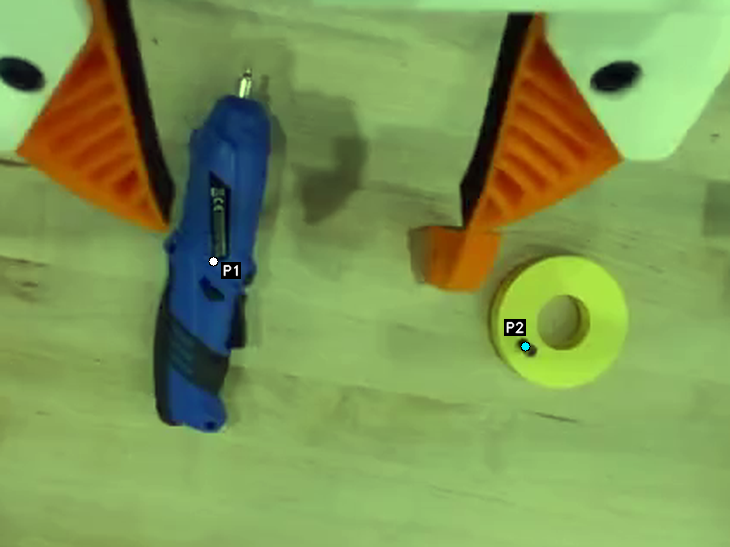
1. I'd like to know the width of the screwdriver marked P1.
5.4 centimetres
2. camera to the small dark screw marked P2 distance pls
40.9 centimetres
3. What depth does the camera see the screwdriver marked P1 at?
36.9 centimetres
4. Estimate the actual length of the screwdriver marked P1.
19.9 centimetres
